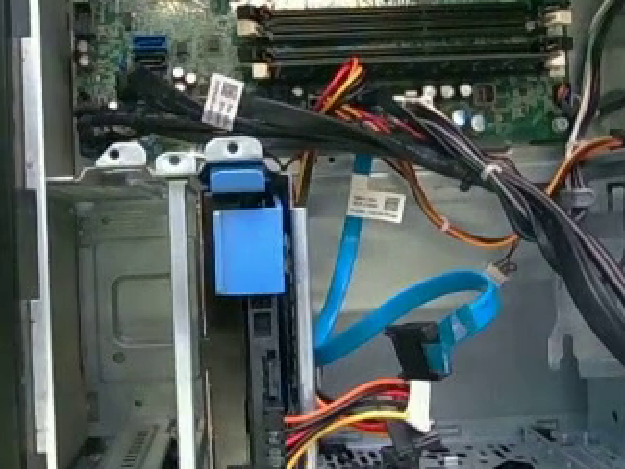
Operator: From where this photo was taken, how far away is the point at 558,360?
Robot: The depth is 34.3 cm.
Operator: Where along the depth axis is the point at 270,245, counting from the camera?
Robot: Estimated at 23.4 cm.
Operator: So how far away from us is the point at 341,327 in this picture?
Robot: Its depth is about 39.3 cm.
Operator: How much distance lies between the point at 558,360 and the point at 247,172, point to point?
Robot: It's about 18.7 cm.
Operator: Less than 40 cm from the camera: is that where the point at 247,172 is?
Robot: yep
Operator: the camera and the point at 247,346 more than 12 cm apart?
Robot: yep
